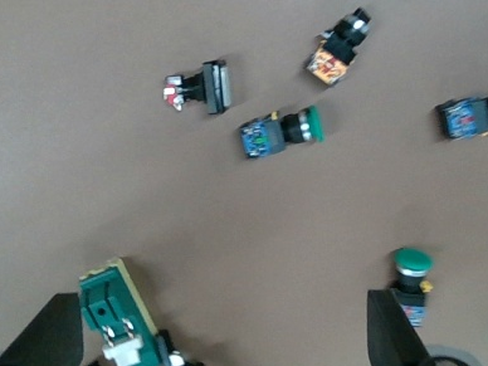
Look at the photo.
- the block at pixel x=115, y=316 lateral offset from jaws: Left: 13 centimeters.
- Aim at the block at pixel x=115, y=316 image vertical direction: Down.
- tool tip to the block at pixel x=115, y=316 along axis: 31 centimeters.
